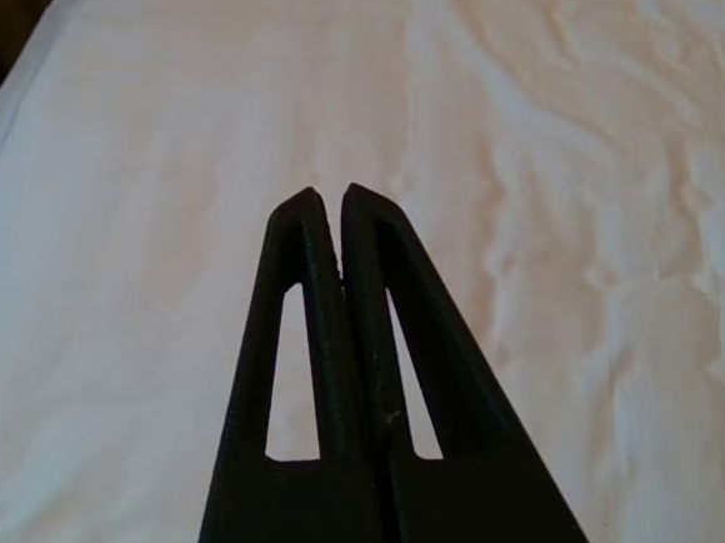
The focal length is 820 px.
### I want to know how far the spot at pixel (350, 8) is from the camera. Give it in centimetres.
69.7 cm

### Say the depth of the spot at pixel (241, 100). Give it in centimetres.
62.5 cm

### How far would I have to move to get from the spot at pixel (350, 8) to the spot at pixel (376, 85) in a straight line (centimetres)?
10.7 cm

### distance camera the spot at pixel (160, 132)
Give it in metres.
0.604 m

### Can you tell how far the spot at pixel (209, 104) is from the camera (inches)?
24.6 in

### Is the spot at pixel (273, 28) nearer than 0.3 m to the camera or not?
no

